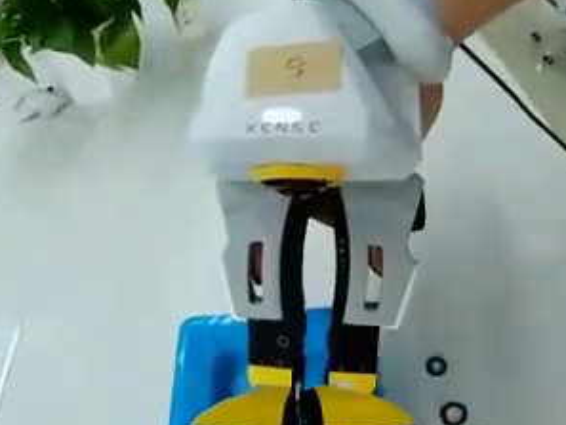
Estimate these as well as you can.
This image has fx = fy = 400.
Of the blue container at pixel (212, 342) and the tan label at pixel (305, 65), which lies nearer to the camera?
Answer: the tan label
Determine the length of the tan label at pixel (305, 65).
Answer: 1 inch
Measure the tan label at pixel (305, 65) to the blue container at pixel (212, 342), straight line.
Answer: 8 inches
